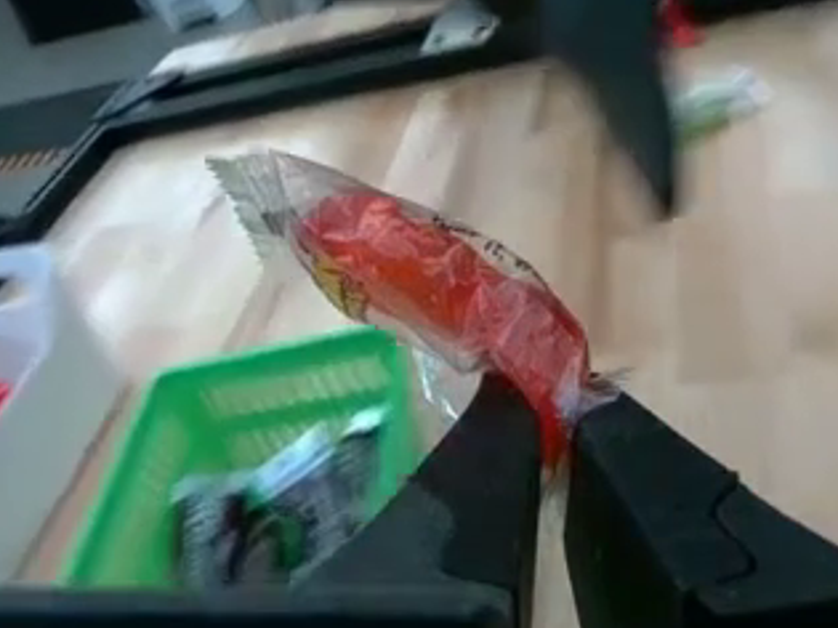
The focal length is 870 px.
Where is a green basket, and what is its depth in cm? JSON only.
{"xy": [232, 408], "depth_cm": 35.1}
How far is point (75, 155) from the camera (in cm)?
67.6
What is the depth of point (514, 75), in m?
0.581
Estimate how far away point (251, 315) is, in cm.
46.3
